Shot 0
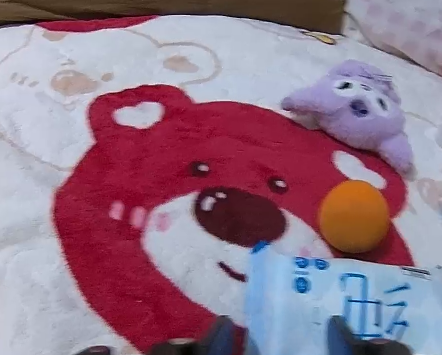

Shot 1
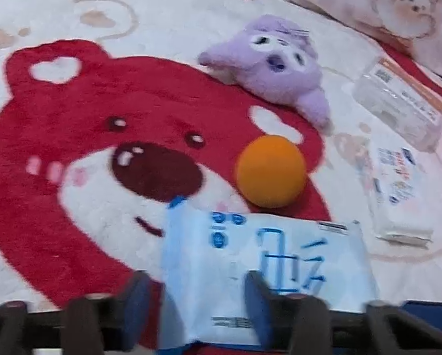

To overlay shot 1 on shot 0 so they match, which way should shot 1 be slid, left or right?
Right.

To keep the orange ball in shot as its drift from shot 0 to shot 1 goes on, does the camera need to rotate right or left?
Left.

